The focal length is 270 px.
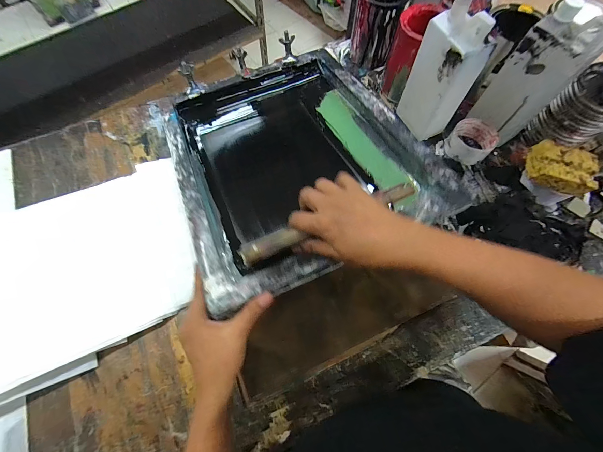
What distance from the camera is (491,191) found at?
20.19 inches

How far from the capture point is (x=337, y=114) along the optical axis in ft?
1.848

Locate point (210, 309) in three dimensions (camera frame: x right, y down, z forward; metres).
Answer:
(-0.116, 0.107, 0.340)

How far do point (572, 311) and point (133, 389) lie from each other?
571mm

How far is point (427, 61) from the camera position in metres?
0.454

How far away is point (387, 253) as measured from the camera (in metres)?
0.283

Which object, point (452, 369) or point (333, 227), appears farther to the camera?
point (452, 369)

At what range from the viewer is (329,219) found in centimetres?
29.9

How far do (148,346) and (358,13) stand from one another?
77.7cm

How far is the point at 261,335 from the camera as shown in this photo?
2.839 feet

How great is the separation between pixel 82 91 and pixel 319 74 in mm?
1267

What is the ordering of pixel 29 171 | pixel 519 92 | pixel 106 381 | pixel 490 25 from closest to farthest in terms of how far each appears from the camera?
pixel 490 25, pixel 106 381, pixel 519 92, pixel 29 171

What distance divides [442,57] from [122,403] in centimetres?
73.6

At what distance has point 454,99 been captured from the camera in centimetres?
47.4

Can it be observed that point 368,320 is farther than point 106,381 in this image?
Yes

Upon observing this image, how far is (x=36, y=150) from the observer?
598mm

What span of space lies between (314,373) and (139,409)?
27.1cm

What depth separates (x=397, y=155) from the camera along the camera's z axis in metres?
0.482

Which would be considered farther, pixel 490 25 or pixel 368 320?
pixel 368 320

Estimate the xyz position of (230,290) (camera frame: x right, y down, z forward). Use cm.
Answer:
(-9.4, 8.4, 34.9)

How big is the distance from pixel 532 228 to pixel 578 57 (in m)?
0.256

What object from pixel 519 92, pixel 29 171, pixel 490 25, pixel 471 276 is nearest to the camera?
pixel 471 276

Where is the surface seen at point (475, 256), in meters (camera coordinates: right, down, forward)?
(0.180, 0.032, 0.275)
